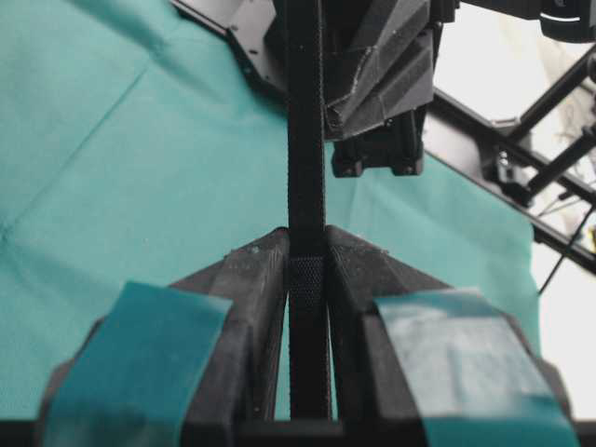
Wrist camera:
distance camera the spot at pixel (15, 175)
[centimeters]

approx. 43.9 centimeters

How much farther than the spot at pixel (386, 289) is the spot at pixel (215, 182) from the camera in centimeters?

approx. 43.6 centimeters

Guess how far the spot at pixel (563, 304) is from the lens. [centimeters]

approx. 69.4 centimeters

